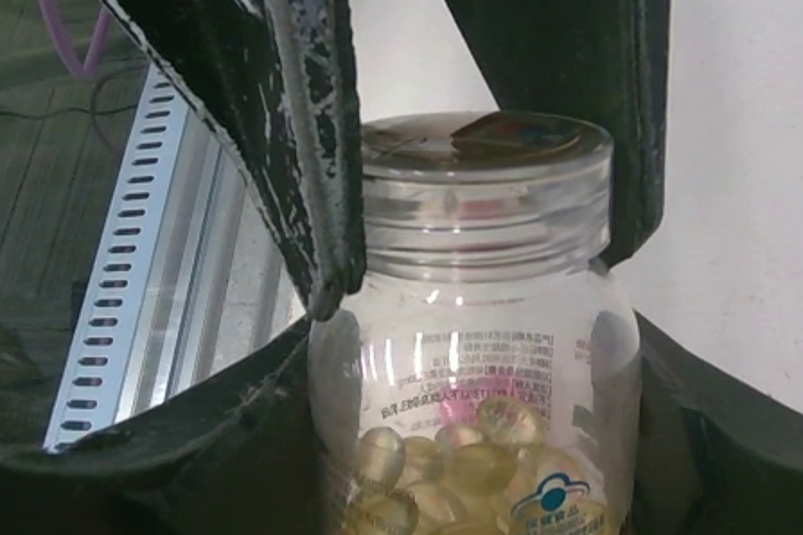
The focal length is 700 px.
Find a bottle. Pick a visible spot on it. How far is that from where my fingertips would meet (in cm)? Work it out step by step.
Where the fingertips would meet: at (477, 310), depth ~ 14.9 cm
Bottle: at (475, 379), depth ~ 8.7 cm
Ahead = object depth - fingertip depth = 8.7 - 14.9 = -6.2 cm
Right of the fingertips ~ 0.0 cm
Down from the fingertips ~ 0.1 cm
Distance = sqrt(ahead**2 + right**2 + down**2) = sqrt((-6.2)**2 + 0.0**2 + 0.1**2) = 6.2 cm
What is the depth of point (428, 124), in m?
0.102
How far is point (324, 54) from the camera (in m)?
0.077
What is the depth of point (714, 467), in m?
0.074
